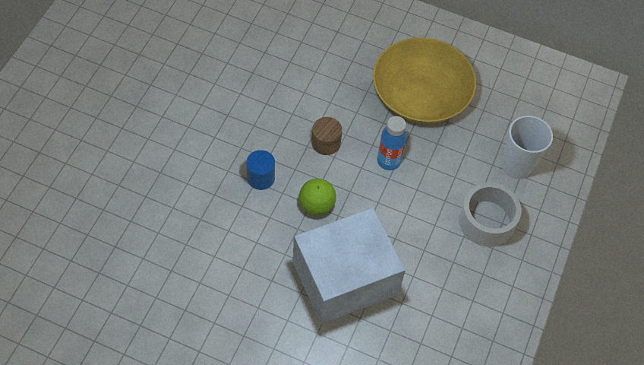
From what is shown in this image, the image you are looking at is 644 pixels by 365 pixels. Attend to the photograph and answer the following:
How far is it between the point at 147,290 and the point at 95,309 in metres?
0.084

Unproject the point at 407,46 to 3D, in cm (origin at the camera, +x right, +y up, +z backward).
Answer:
(15.3, 24.2, -170.4)

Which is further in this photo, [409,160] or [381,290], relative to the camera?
[409,160]

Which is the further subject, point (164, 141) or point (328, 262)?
point (164, 141)

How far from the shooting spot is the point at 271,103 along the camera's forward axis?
167.9 cm

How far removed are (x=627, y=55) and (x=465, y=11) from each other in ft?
1.698

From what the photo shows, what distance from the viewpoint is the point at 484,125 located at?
1677 millimetres

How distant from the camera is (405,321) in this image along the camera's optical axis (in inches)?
58.48

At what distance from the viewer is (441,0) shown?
118.87 inches

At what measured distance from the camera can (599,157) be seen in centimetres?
165.4

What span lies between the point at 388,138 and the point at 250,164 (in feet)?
0.752

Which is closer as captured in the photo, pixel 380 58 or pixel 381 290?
pixel 381 290

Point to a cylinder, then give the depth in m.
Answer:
(260, 169), 1.551 m

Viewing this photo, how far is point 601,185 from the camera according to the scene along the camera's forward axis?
2705 millimetres

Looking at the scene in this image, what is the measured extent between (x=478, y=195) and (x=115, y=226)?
0.596 meters

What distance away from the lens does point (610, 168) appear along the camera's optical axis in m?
2.734

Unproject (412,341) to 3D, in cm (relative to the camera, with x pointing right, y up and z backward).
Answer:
(14.0, -24.4, -147.0)

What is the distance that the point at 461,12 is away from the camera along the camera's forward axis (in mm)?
2998
